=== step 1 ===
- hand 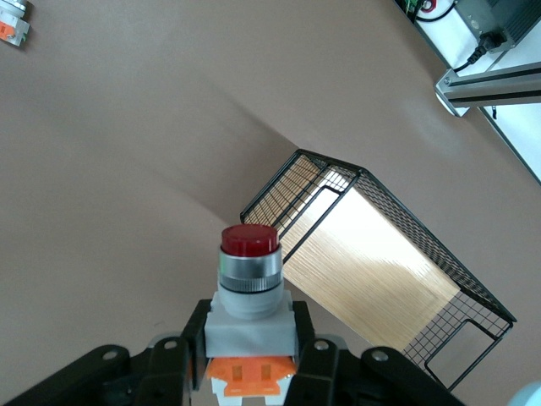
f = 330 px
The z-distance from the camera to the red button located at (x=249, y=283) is 13 cm.
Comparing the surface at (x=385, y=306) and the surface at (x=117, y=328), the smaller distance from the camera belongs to the surface at (x=385, y=306).
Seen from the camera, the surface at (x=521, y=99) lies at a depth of 45 cm.
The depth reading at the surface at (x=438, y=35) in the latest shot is 56 cm.
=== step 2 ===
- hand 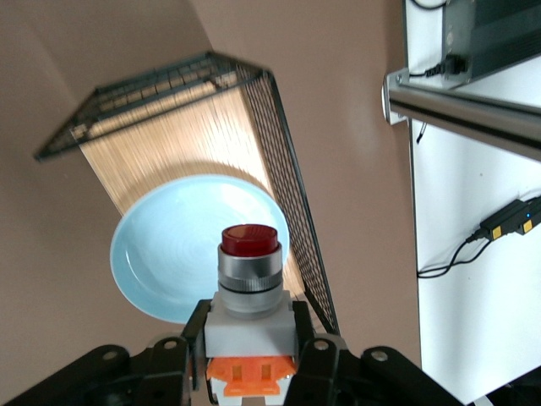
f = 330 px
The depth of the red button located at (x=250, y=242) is 13 cm.
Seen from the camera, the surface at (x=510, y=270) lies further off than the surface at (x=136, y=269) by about 53 cm.
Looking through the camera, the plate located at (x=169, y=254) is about 35 cm away.
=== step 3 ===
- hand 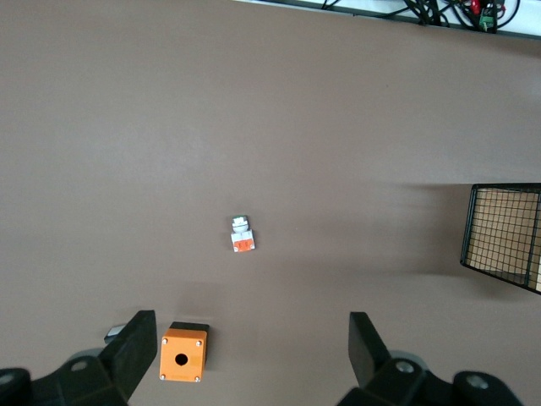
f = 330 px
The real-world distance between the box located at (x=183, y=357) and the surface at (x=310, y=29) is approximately 63 cm.
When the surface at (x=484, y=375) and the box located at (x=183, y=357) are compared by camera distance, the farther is the box located at (x=183, y=357).
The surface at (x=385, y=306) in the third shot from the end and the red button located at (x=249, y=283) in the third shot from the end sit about 41 cm from each other.
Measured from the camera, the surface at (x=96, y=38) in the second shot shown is 38 cm away.
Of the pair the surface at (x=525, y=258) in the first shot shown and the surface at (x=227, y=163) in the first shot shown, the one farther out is the surface at (x=525, y=258) in the first shot shown.
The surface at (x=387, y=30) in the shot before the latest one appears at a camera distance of 48 cm.
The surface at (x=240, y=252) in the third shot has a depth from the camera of 61 cm.
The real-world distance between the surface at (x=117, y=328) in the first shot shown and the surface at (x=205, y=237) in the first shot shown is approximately 23 cm.
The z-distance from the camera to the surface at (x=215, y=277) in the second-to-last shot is 38 cm.
